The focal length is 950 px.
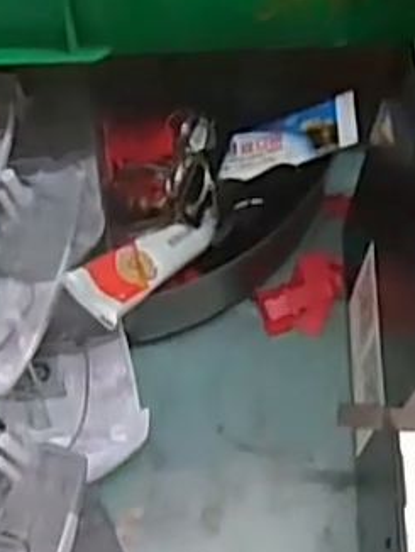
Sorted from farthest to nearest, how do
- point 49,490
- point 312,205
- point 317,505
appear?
point 312,205 > point 317,505 > point 49,490

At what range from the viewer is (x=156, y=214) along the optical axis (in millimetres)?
447

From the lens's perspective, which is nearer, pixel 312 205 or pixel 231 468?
pixel 231 468

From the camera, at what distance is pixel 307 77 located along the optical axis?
1.505 ft

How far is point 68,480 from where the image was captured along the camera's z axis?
0.38 metres

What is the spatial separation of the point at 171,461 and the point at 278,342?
80mm

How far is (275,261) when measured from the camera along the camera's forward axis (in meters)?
0.48

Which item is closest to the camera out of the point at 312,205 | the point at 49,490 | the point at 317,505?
the point at 49,490

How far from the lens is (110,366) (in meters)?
0.44

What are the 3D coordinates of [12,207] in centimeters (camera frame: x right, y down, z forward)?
(-9.2, -3.2, 45.0)

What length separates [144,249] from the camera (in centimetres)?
41.5

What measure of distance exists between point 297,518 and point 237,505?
0.090 feet

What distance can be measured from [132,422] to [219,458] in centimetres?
4.8

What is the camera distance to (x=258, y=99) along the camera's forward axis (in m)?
0.47

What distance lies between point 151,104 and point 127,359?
13.0 centimetres

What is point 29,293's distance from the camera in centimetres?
42.9

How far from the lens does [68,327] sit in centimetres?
45.1

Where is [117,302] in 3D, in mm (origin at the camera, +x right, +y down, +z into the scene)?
(-37, 11, 388)

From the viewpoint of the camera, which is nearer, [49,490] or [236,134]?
[49,490]

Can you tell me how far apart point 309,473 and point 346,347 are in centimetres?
6.6

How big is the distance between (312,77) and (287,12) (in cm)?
6.1

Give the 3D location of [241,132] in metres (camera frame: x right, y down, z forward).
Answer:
(0.016, -0.068, 0.471)
